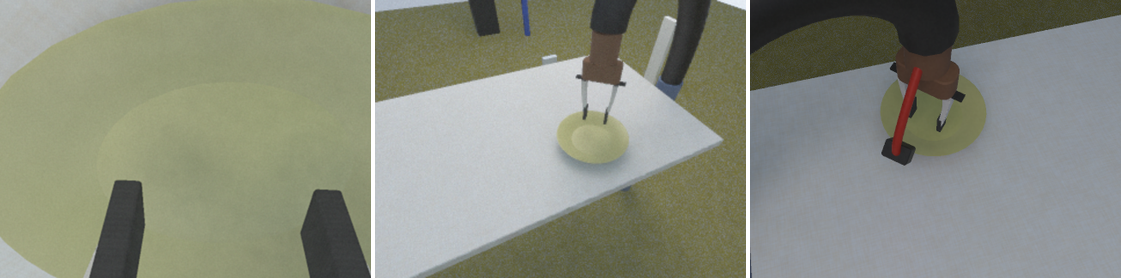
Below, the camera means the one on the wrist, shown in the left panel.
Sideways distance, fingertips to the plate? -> Right by 0.6cm
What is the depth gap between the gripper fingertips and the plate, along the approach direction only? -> About 4.2cm
